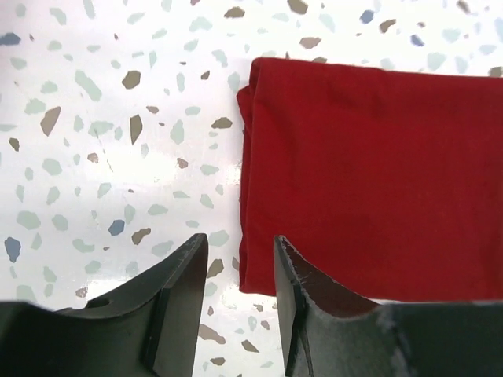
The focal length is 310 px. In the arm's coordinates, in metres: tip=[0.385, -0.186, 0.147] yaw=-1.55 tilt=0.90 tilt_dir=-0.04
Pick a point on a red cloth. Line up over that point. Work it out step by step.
Red cloth: pixel (372, 165)
Where the gripper would land: (234, 225)
Gap right in the picture: about 0.119 m
Gap up in the picture: about 0.055 m
Picture right, in the arm's axes = (cos(yaw), sin(yaw)) = (cos(-1.55), sin(-1.55)) = (0.021, -1.000)
Picture up, in the arm's axes = (-sin(yaw), cos(yaw)) = (1.000, 0.021)
Move = gap right * picture right + gap up * picture up = 0.119 * (0.021, -1.000) + 0.055 * (1.000, 0.021) = (0.057, -0.118) m
Target = tip + move = (0.385, -0.186) + (0.057, -0.118) = (0.442, -0.304) m
Length of the move = sqrt(0.057^2 + (-0.118)^2) = 0.131 m
Lined up before moving (within 0.02 m)? 0.131 >= 0.02, so no
